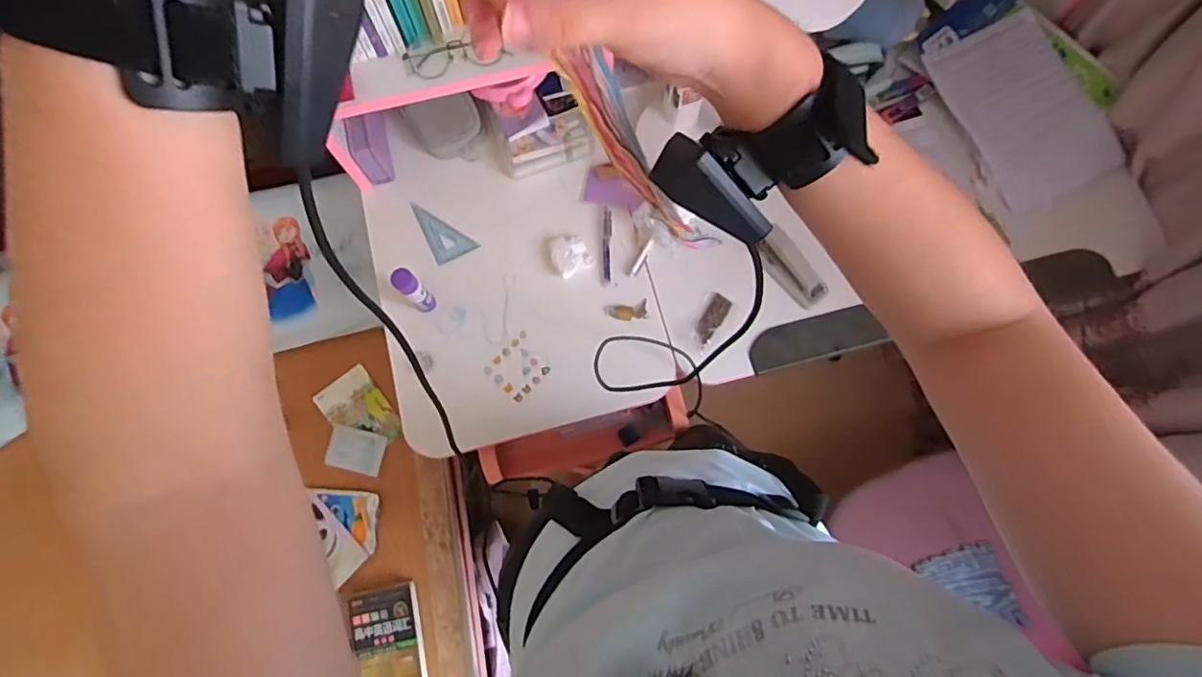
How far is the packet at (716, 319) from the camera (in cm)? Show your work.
Opposite edges: (725, 296), (700, 344)
True size ≈ 8.1 cm
Apparent size = √((725 − 700)² + (344 − 296)²) = 54 px
Focal length ≈ 570 px
Depth = focal length × true size / apparent size = 570 × 8.1 / 54 = 85.5 cm
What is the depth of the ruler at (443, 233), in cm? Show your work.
Opposite edges: (410, 204), (478, 248)
True size ≈ 12.7 cm
Apparent size = √((478 − 410)² + (248 − 204)²) = 81 px
Depth = focal length × true size / apparent size = 570 × 12.7 / 81 = 89.4 cm
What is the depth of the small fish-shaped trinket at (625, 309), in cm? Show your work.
Opposite edges: (603, 310), (647, 303)
True size ≈ 6.6 cm
Apparent size = √((647 − 603)² + (310 − 303)²) = 45 px
Depth = focal length × true size / apparent size = 570 × 6.6 / 45 = 83.6 cm
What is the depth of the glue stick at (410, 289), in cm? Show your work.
Opposite edges: (393, 270), (433, 310)
True size ≈ 8.0 cm
Apparent size = √((433 − 393)² + (310 − 270)²) = 57 px
Depth = focal length × true size / apparent size = 570 × 8.0 / 57 = 80.0 cm
